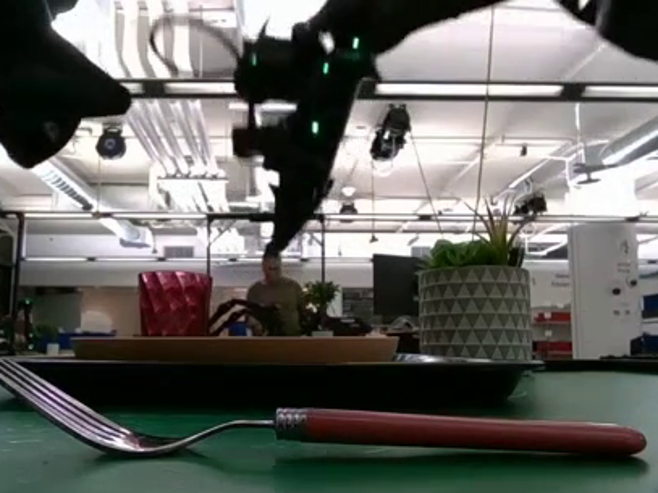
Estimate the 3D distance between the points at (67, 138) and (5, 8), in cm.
12.6
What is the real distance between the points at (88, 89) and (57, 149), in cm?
11.1
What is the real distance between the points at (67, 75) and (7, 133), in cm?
9.1
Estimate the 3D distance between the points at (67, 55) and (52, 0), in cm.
8.0
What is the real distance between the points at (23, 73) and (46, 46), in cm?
2.7
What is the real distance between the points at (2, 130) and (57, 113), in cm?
7.0
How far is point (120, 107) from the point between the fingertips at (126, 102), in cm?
0.6
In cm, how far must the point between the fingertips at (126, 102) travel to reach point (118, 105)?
0.7
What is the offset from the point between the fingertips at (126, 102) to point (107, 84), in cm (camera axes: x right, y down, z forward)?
-1.0, -0.8, -0.6
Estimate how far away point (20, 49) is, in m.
0.307
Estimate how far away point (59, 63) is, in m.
0.308
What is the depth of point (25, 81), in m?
0.301
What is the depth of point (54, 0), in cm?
35.8
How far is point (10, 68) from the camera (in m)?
0.294
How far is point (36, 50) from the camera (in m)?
0.310
